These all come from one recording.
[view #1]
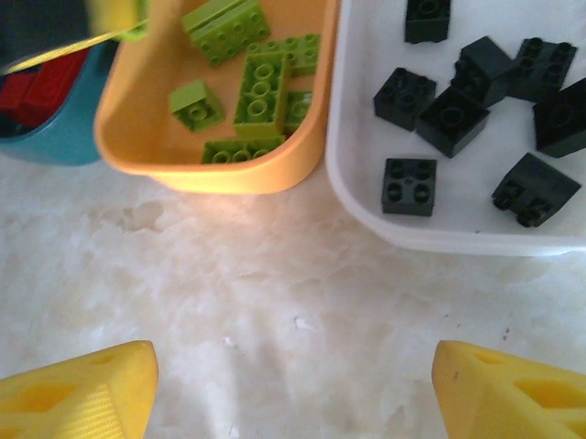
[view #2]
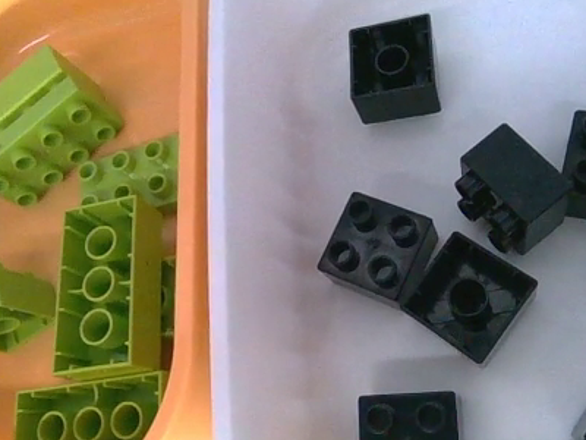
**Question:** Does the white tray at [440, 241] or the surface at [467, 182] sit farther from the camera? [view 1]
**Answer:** Probably the surface at [467, 182].

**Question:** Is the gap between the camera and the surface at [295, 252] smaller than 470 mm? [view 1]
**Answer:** Yes

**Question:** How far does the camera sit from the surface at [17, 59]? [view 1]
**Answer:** Close to 143 mm.

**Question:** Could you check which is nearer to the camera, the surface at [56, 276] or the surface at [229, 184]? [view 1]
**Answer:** It looks like the surface at [229, 184] is nearer.

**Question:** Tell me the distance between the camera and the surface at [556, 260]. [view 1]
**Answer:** Maybe 207 mm.

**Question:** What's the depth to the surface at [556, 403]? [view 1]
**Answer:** It's 70 mm away.

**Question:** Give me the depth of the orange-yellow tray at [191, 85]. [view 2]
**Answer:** Somewhere near 192 mm.

